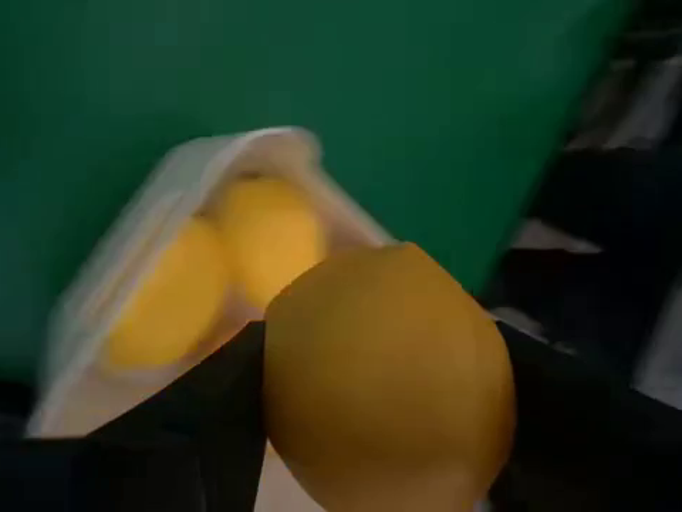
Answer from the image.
point (266, 424) vs point (647, 78), which is further away
Answer in a sentence. Point (647, 78) is more distant.
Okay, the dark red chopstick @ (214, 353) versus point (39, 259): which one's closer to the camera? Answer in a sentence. There isn't a dark red chopstick in this view.
Distance of the yellow-orange citrus fruit @ (387, 376) from camera < 10 centimetres? yes
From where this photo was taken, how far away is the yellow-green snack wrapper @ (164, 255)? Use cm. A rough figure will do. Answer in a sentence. I can't see the yellow-green snack wrapper here.
